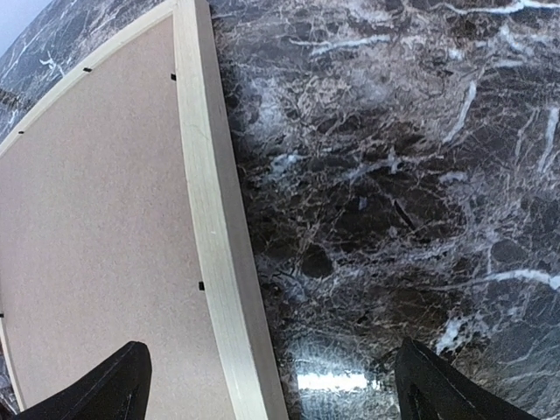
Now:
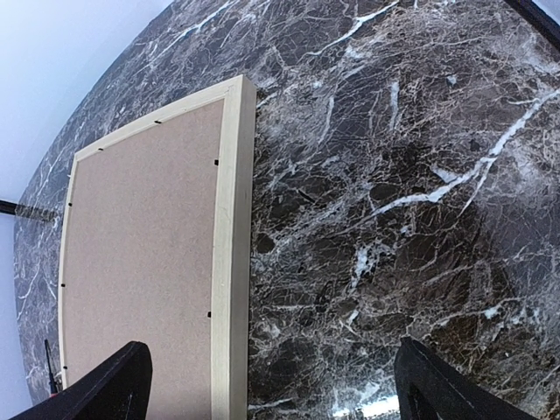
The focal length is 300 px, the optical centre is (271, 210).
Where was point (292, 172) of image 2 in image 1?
[392, 169]
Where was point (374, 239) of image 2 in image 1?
[476, 312]
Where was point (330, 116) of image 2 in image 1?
[467, 110]
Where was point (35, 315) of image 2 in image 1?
out of view
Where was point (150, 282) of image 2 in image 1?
[116, 257]
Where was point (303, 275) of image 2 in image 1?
[363, 328]
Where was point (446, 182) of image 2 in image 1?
out of view
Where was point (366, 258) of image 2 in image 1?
[456, 333]
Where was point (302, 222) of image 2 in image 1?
[386, 253]
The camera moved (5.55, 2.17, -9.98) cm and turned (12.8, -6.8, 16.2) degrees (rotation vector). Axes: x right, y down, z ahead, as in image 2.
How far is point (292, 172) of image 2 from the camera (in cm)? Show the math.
Same point in image 1: (392, 169)
Lens distortion: too large to triangulate
Estimated depth ≈ 23.4 cm
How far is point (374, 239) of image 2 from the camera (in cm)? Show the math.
Same point in image 1: (476, 312)
Lens distortion: too large to triangulate
Estimated depth ≈ 19.3 cm
